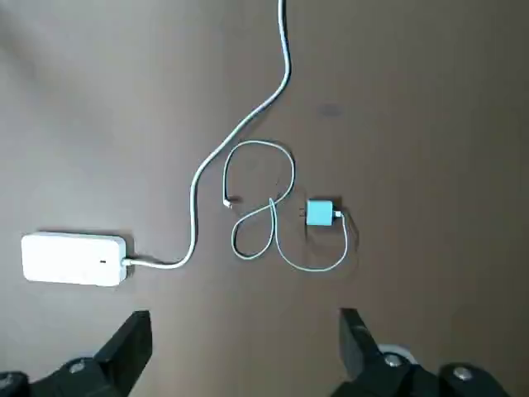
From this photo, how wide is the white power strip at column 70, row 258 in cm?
9.2 cm
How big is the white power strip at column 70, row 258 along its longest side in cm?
18.8 cm
